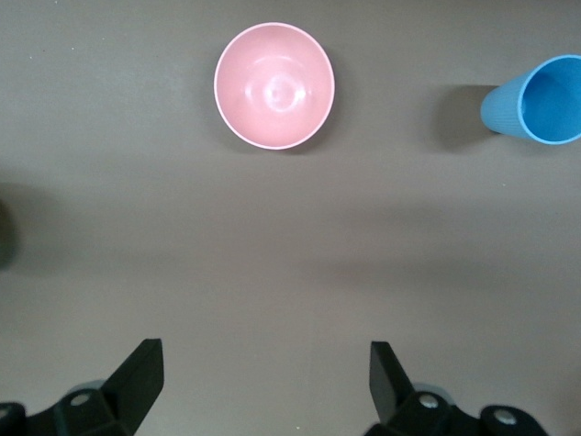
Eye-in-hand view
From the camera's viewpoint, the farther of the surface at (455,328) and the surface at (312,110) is the surface at (455,328).
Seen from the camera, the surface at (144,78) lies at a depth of 45.7 cm.
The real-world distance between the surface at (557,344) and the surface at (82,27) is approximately 78.4 cm.
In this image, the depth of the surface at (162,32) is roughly 44.4 cm.
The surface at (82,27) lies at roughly 44.7 cm from the camera.
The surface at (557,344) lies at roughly 51.2 cm from the camera.
